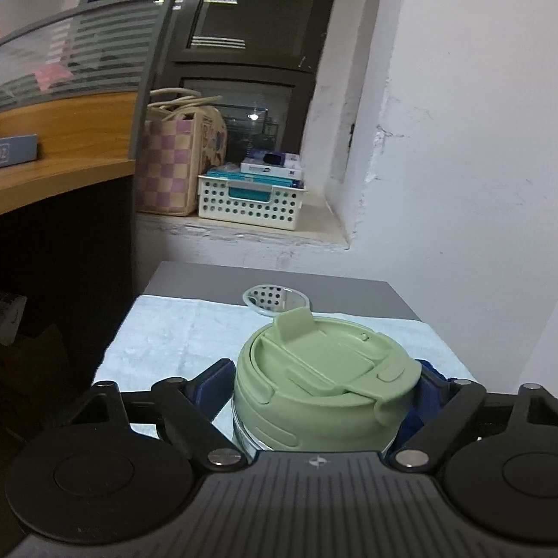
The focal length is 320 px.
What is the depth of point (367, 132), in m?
0.58
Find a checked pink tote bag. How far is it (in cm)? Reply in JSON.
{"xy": [182, 140], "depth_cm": 51.5}
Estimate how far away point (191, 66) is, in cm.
111.3
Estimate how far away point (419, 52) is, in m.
0.45
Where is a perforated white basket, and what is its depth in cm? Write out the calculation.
Location: (223, 198)
Edges: (245, 223), (251, 182)
Size in the image = √((251 - 245)² + (223 - 182)²) = 41 px
Physical size ≈ 7.8 cm
Depth = focal length · physical size / size in the image = 320 · 7.8 / 41 = 60.9 cm
